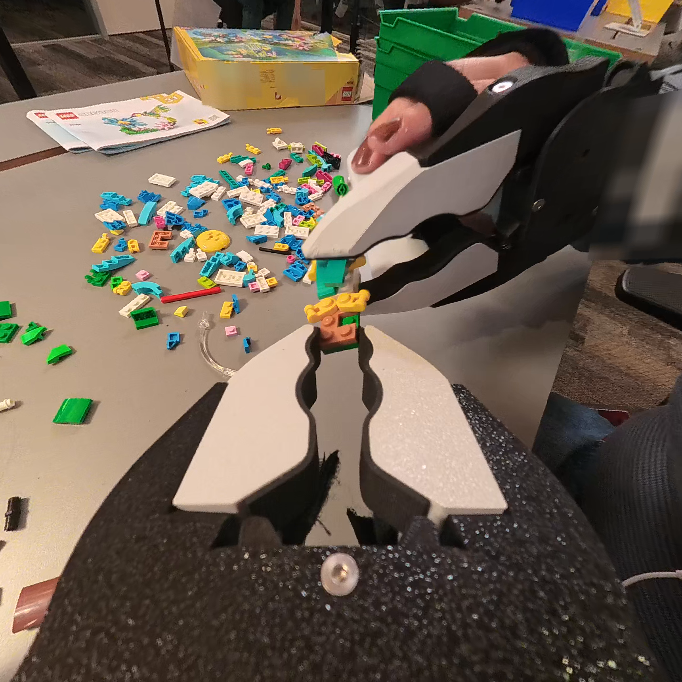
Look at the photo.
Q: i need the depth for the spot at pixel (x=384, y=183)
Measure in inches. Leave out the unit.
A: 4.8
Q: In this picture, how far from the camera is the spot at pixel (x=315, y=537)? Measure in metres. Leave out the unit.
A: 0.174
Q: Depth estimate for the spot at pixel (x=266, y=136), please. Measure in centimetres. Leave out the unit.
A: 48.2
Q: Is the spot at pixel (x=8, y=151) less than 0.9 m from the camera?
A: Yep.
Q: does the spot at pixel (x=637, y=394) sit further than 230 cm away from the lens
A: Nope.
